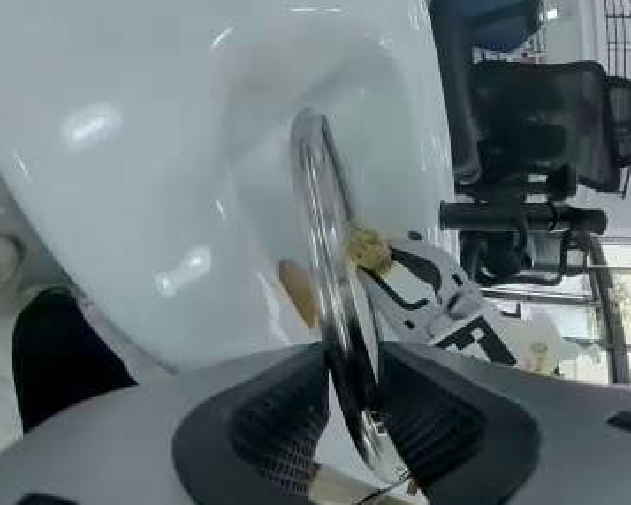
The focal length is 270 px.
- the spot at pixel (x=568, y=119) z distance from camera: 59.3 centimetres
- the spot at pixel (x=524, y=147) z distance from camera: 70.9 centimetres
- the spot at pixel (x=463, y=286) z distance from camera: 24.0 centimetres
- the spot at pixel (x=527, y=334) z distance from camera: 41.0 centimetres
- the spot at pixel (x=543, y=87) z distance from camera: 61.1 centimetres
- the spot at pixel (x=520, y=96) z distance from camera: 66.4 centimetres
